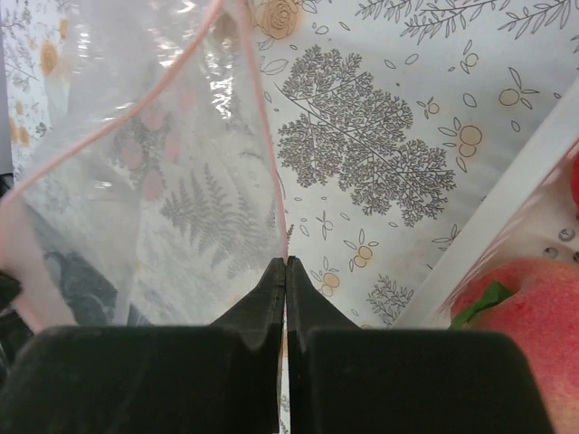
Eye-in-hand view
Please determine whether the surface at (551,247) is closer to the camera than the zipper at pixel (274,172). Yep.
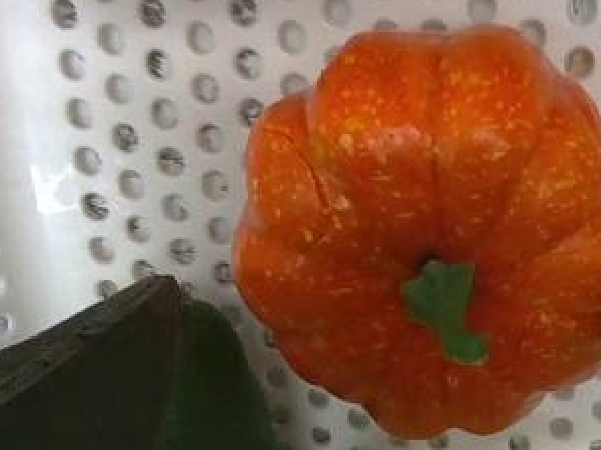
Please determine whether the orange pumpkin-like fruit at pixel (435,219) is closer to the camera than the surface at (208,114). Yep.
